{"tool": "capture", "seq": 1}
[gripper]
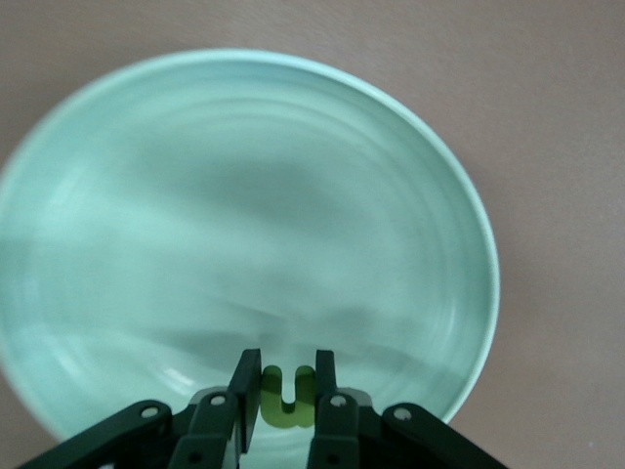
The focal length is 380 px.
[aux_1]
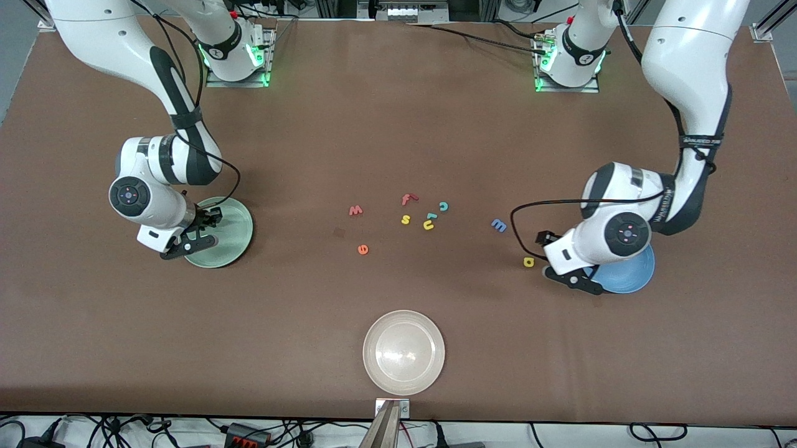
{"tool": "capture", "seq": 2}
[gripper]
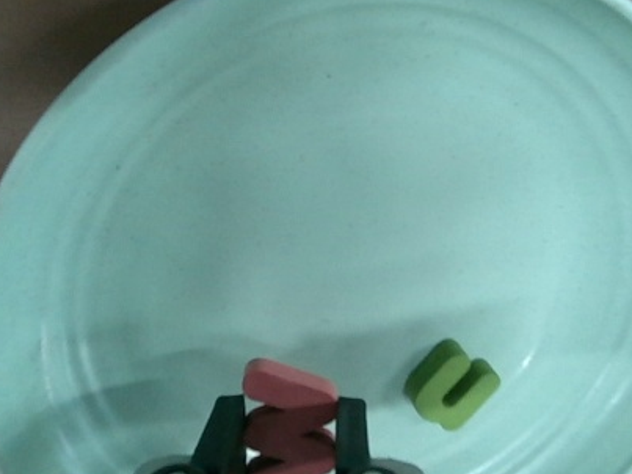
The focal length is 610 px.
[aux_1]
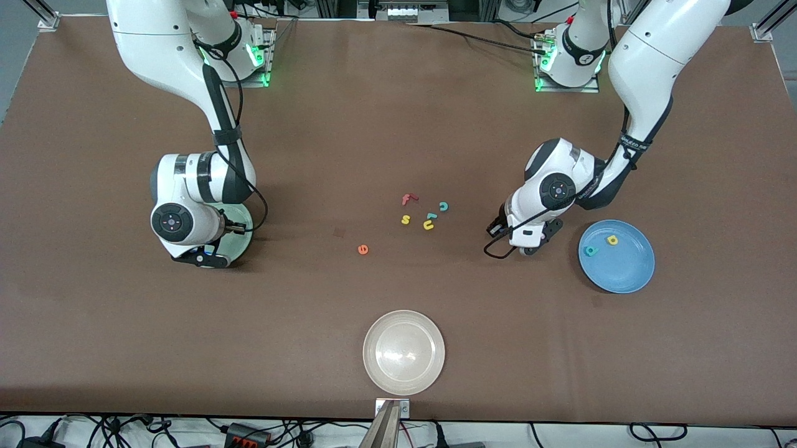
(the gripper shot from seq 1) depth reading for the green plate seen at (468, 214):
137 mm.
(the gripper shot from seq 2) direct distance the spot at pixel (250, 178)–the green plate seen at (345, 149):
25 mm.
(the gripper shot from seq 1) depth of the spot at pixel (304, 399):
148 mm.
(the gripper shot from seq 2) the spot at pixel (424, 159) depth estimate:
158 mm.
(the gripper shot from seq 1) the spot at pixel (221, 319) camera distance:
170 mm.
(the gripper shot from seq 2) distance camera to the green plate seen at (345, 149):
153 mm.
